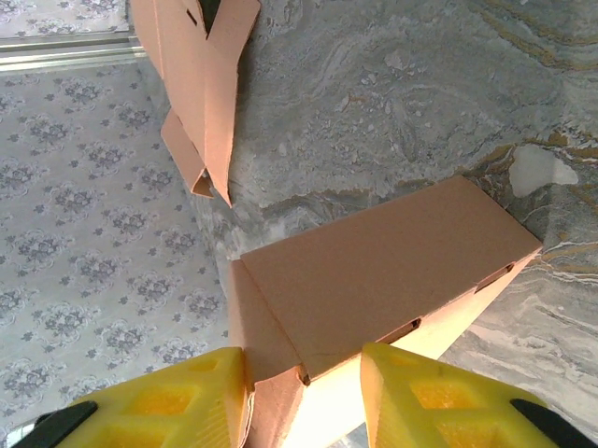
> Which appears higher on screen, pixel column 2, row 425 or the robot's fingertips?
the robot's fingertips
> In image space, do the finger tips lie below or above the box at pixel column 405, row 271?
below
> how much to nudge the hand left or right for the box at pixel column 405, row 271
right 3.1 centimetres
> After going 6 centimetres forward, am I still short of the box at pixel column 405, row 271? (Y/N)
N
